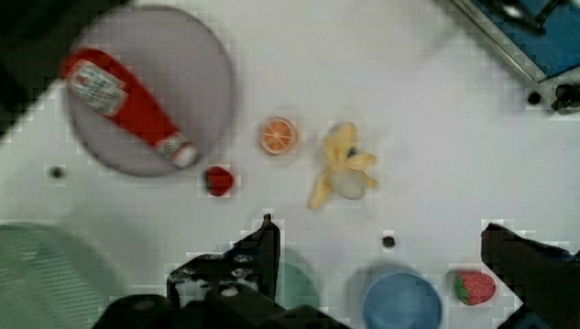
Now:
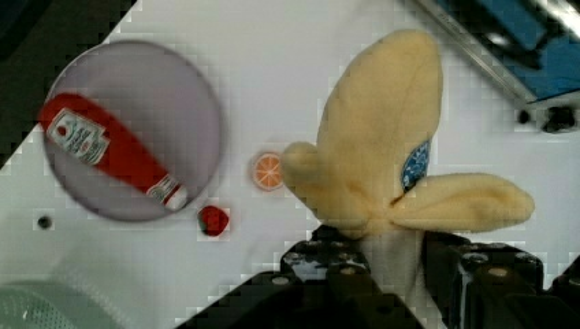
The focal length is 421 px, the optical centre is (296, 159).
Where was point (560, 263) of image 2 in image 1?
hidden
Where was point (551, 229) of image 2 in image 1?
hidden
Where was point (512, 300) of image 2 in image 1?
on the gripper
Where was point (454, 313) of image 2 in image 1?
on the gripper
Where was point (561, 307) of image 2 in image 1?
on the gripper
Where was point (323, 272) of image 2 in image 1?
on the gripper
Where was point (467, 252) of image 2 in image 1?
on the gripper
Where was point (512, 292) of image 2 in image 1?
on the gripper
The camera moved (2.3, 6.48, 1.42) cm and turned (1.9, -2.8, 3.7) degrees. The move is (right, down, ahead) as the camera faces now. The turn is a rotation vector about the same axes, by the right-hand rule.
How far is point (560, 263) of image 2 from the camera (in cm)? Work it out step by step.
Match in image 1: hidden, so can't triangulate
Depth: about 60.2 cm
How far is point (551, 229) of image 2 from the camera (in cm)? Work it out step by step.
Match in image 1: hidden, so can't triangulate
Depth: about 60.3 cm
